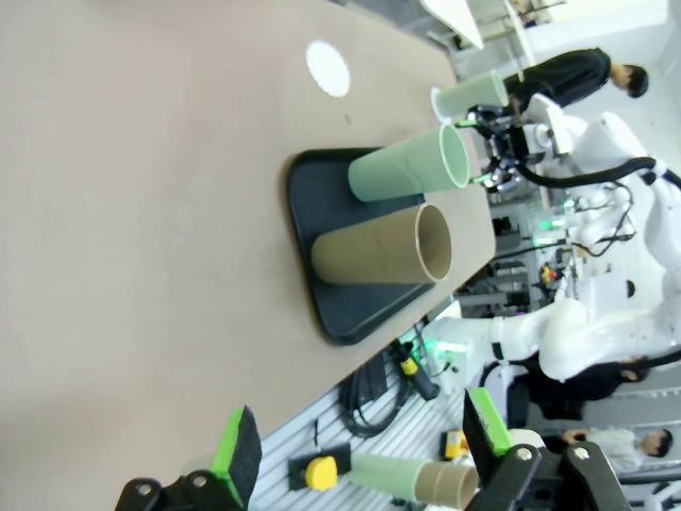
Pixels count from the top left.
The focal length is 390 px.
please estimate depth for the tan cup seen at (402, 247)
Roughly is fine.

15 in

Tell me how long the tan cup seen at (402, 247) is, end to end. Roughly is fine.

7 in

Determine whether the tan cup seen at (402, 247) is narrower than 4 in. True or false?

true

